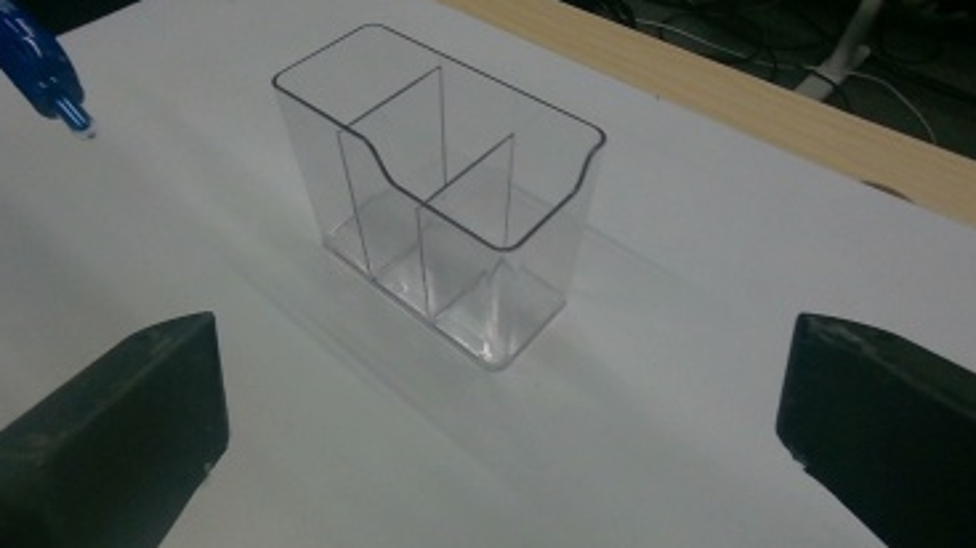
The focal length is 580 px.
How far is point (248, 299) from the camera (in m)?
0.295
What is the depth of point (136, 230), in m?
0.326
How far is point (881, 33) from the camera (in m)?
1.500
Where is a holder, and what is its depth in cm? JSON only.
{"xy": [450, 230], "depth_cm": 20.8}
